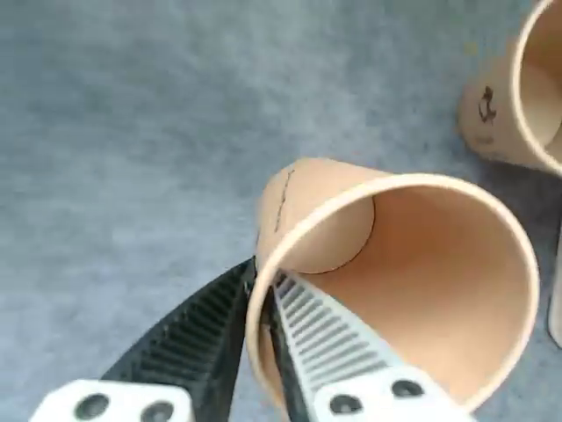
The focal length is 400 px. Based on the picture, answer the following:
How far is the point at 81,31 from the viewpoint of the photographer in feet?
0.75

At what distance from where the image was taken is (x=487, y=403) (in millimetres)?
237

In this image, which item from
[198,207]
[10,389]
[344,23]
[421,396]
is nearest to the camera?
[421,396]

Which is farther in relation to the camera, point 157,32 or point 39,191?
point 39,191

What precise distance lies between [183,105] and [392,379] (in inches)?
7.69

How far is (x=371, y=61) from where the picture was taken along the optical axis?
21.7 centimetres

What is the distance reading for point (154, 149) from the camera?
23.6 centimetres

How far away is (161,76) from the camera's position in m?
0.23

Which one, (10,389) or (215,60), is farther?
(10,389)

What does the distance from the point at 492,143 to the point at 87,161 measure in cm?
22.0

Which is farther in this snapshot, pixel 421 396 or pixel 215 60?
pixel 215 60

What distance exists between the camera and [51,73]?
9.22 inches

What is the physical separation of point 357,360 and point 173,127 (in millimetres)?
185

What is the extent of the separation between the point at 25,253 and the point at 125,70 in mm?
133

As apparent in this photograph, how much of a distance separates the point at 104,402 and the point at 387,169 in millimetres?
187

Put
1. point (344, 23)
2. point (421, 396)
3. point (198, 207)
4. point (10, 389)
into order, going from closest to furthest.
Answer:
point (421, 396), point (344, 23), point (198, 207), point (10, 389)

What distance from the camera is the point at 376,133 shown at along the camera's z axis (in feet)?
0.73

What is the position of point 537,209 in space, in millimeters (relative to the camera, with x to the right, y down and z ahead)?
(142, 0, 220)

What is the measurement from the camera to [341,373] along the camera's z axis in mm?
84

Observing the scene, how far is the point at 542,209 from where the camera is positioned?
21.9 cm

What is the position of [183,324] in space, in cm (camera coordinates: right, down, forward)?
(-2.4, 2.9, 10.0)

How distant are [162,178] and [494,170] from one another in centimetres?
19.0

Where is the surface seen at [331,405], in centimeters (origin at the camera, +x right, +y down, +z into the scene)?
(0.9, 3.6, 7.4)
